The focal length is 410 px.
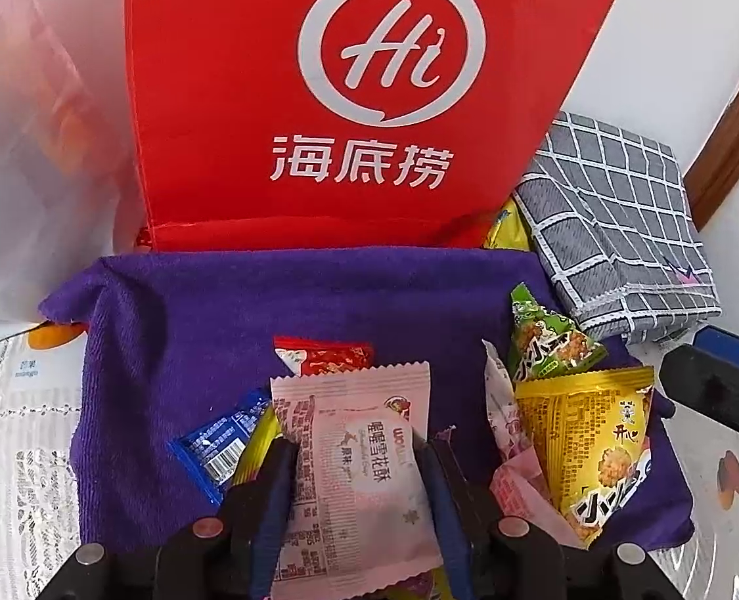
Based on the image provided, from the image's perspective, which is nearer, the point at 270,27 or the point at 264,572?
the point at 264,572

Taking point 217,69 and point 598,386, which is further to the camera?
point 598,386

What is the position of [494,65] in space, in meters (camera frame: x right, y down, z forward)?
(0.061, -0.118, 0.169)

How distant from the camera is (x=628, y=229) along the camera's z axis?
1.054 feet

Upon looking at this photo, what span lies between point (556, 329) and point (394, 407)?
0.482 feet

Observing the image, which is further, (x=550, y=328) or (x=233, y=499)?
(x=550, y=328)

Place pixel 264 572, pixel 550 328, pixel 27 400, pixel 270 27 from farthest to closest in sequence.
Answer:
1. pixel 550 328
2. pixel 27 400
3. pixel 270 27
4. pixel 264 572

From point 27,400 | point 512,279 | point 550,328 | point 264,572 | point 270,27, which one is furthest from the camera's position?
point 512,279

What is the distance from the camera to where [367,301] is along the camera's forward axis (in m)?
0.25

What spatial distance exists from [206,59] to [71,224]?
11.1cm

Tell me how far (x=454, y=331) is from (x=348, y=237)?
8.9 cm

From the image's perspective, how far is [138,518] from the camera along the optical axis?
0.426ft

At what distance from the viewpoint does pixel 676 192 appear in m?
0.40

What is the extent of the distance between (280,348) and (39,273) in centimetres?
13.9

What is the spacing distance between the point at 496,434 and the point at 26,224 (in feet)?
0.84

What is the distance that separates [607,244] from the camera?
0.895 ft

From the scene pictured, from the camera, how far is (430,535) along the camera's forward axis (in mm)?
101

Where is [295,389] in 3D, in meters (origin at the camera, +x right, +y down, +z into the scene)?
(-0.025, 0.030, 0.131)

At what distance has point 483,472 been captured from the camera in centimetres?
19.7

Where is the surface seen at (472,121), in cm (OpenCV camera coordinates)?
(5.4, -9.6, 19.5)

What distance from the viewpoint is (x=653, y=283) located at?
0.28 meters

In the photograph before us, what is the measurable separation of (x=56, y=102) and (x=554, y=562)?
0.825 ft

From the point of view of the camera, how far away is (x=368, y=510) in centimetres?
10.1
